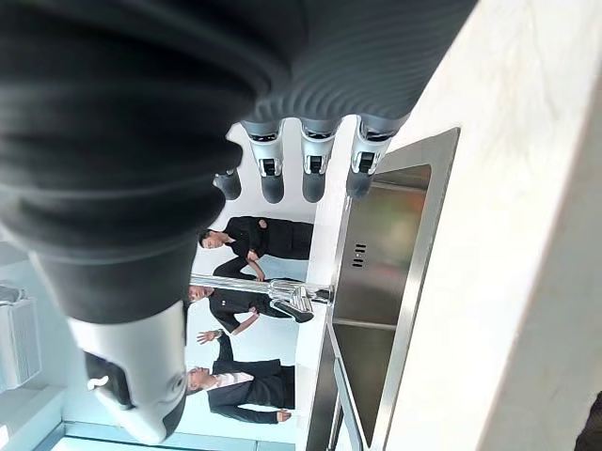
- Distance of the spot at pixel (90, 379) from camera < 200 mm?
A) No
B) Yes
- B) Yes
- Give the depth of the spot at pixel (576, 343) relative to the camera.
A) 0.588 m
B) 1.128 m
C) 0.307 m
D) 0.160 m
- D) 0.160 m
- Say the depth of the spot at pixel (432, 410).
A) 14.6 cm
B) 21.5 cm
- B) 21.5 cm
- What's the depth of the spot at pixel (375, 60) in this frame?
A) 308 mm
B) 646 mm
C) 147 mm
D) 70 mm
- D) 70 mm
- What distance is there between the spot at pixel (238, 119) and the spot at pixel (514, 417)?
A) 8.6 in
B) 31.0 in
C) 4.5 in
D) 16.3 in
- A) 8.6 in
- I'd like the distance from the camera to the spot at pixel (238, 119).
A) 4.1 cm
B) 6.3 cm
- B) 6.3 cm
